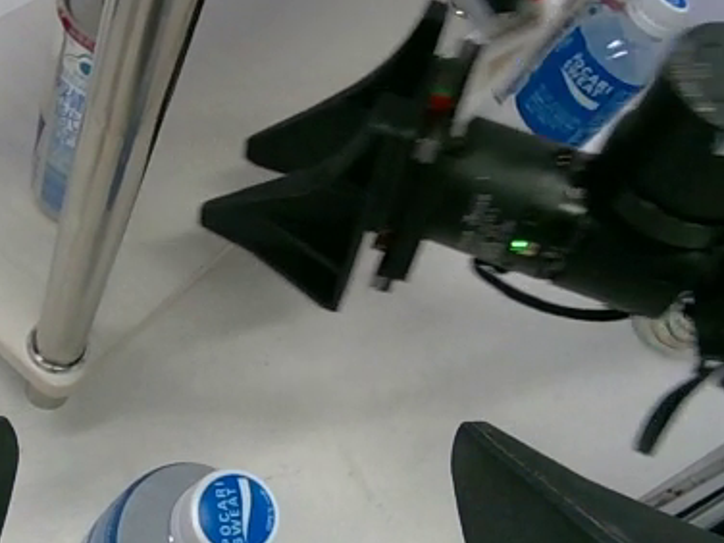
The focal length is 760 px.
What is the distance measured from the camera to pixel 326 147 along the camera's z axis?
373mm

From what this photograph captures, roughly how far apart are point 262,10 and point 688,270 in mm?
359

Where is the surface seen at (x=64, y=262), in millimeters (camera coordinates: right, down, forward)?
(-115, -4, 282)

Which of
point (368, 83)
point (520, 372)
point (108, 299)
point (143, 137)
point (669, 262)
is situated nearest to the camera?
point (143, 137)

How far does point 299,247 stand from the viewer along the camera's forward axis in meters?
0.33

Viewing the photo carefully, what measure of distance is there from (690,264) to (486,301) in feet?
0.96

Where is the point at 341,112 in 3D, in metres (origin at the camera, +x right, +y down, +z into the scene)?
(-0.010, -0.073, 0.360)

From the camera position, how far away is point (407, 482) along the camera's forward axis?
48.6 cm

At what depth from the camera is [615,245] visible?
0.31 m

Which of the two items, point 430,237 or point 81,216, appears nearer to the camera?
point 81,216

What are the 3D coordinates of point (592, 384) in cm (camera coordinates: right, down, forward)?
(17.6, 8.8, 60.4)

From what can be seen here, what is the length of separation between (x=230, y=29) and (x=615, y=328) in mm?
385

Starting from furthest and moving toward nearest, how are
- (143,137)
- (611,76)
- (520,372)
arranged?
(520,372)
(611,76)
(143,137)

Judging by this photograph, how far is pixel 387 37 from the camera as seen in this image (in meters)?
0.59

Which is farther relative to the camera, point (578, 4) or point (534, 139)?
point (578, 4)

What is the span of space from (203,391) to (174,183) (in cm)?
12.7

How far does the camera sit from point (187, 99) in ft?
1.56

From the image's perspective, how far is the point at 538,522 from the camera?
10.6 cm

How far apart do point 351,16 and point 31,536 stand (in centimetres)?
42.7

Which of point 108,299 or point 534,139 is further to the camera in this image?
point 108,299

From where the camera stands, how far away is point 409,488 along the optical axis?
0.48 metres

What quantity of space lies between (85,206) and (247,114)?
0.835 ft

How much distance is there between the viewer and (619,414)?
23.62 inches
